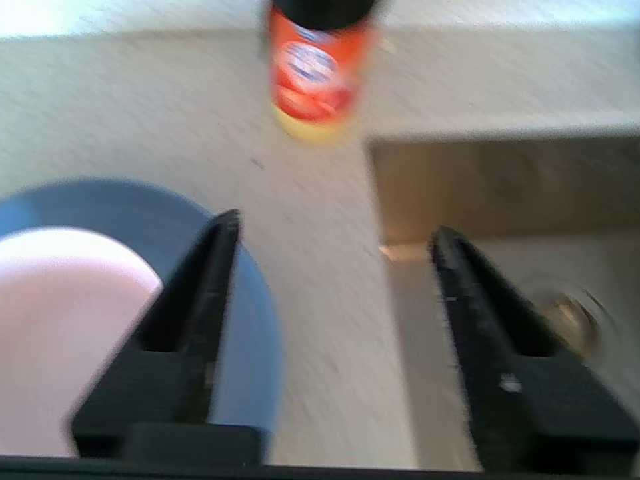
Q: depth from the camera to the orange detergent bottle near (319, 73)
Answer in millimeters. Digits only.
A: 231
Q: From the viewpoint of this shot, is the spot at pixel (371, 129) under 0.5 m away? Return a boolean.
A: true
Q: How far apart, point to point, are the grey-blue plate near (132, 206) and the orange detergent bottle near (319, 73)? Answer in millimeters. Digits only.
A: 124
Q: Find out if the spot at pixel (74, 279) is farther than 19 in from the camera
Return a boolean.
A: false
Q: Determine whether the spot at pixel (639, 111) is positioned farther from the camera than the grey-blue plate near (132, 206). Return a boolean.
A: true
